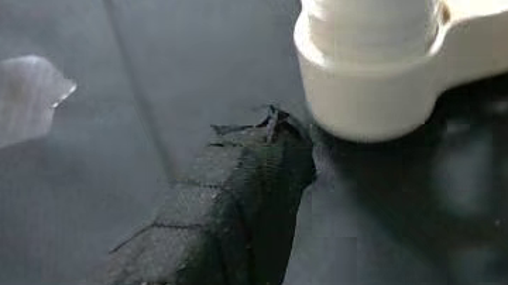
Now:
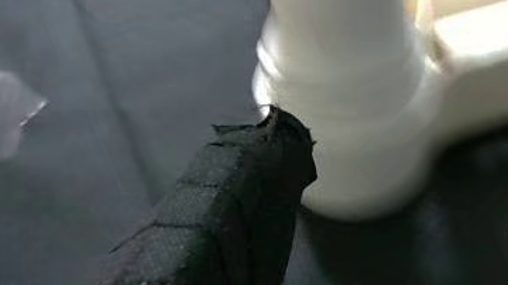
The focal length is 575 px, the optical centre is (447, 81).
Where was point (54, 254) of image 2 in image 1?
[82, 225]
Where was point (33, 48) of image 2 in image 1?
[64, 37]
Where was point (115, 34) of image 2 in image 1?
[140, 27]
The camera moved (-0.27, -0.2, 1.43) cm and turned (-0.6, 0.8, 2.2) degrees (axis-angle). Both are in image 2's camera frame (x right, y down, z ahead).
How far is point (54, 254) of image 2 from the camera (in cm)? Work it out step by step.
Match in image 1: (82, 225)
Lens distortion: small
With the camera's turn undone = (82, 225) rotated by (0.6, -0.8, -2.2) degrees = (77, 234)
Disparity in x = 77 - 54 = 23 px
Pixels from centre = 77 - 447 = -370 px
Depth = (focal length * move right - pixels from centre * move ahead) / disparity = (575 * (-0.27) - (-370) * 1.43) / 23 = (-155.25 - (-529.1)) / 23 = 373.85 / 23 = 16.3 cm
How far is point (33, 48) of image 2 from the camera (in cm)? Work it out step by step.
Match in image 1: (64, 37)
Lens distortion: small
With the camera's turn undone = (64, 37) rotated by (0.6, -0.8, -2.2) degrees = (50, 46)
Disparity in x = 50 - 33 = 17 px
Pixels from centre = 50 - 447 = -397 px
Depth = (focal length * move right - pixels from centre * move ahead) / disparity = (575 * (-0.27) - (-397) * 1.43) / 17 = (-155.25 - (-567.71)) / 17 = 412.46 / 17 = 24.3 cm
